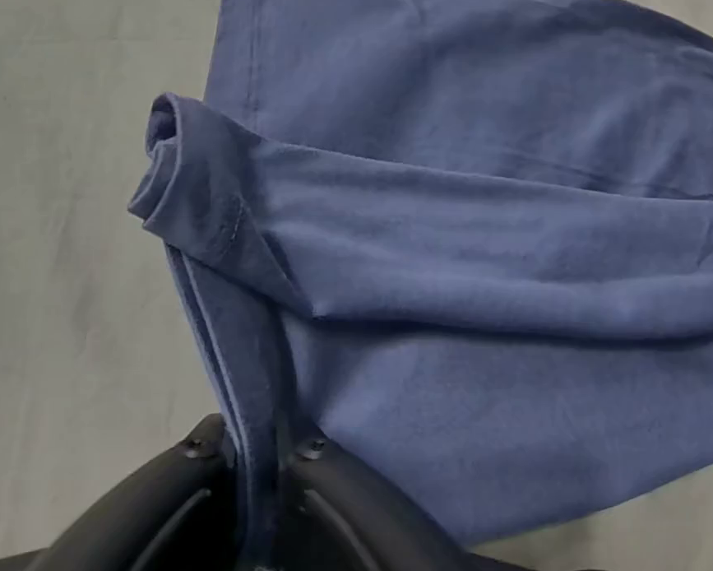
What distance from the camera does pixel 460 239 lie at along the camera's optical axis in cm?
15.7

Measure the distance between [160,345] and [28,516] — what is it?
0.073 m

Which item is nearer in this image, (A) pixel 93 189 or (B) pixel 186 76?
(A) pixel 93 189

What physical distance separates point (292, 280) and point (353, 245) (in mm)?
23

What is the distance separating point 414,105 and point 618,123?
0.369 ft

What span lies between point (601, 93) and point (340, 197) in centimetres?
16.6

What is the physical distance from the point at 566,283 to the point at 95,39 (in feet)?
0.742

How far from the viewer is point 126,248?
0.147 metres

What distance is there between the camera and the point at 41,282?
13.5 cm

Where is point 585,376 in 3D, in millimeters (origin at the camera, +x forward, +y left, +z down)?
(157, -83, 34)

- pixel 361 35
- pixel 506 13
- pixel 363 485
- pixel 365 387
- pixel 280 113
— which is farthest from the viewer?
pixel 506 13

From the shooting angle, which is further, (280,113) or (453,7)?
(453,7)

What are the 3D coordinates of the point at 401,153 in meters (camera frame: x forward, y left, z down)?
(0.177, -0.019, -0.050)

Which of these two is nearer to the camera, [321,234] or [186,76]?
[321,234]

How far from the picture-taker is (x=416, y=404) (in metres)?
0.140

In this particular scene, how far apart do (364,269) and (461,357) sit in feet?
0.139

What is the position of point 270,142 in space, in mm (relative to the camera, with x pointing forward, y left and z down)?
(155, 29, -49)

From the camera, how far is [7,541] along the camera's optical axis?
10.6 centimetres

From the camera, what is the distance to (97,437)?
12.6 centimetres

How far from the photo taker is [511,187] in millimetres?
167

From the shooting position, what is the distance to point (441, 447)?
138 millimetres

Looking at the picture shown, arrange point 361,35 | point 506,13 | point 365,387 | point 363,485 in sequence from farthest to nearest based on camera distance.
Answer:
1. point 506,13
2. point 361,35
3. point 365,387
4. point 363,485

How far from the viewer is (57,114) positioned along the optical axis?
0.156 m
